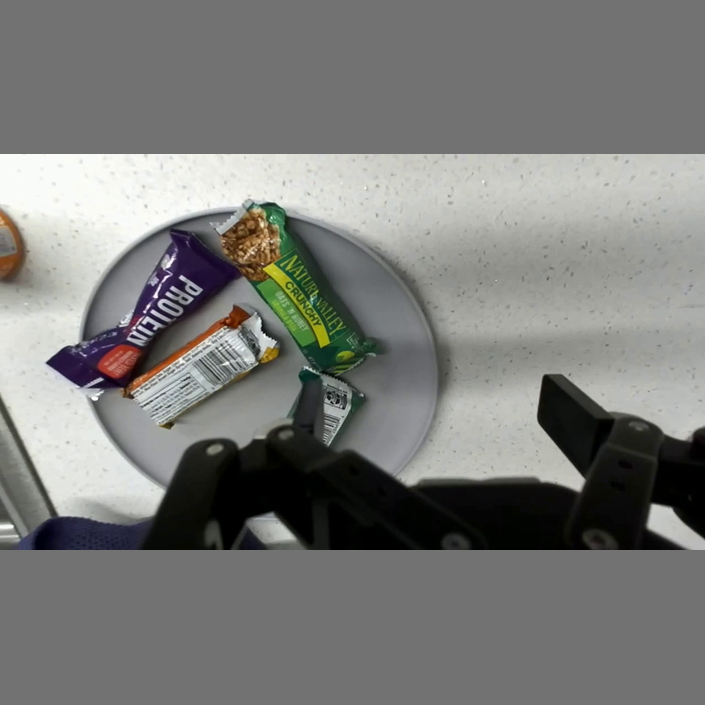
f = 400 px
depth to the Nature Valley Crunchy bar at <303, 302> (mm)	260
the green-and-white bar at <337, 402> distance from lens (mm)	303
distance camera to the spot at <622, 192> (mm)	263
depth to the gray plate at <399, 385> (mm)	315
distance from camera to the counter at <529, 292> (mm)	291
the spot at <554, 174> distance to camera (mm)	258
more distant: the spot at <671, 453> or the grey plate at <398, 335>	grey plate at <398, 335>
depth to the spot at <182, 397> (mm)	289
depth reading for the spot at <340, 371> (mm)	305
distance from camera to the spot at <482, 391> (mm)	326
